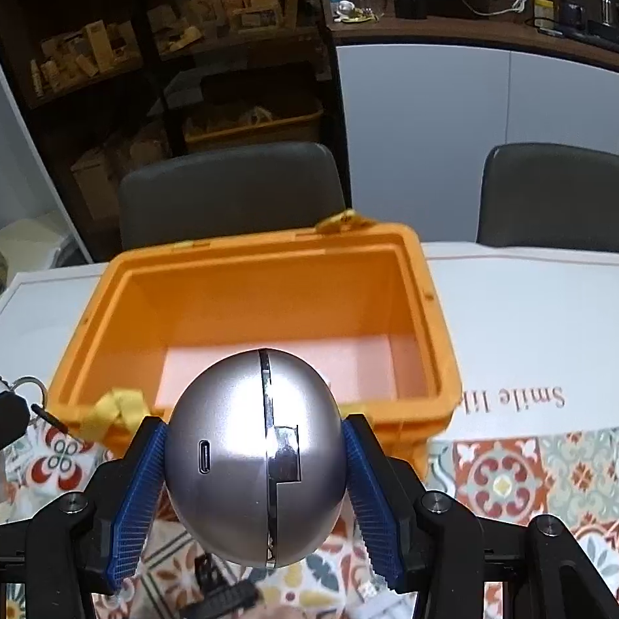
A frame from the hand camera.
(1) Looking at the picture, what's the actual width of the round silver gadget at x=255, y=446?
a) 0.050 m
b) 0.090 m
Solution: a) 0.050 m
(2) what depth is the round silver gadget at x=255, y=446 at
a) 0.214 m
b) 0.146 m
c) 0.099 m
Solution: c) 0.099 m
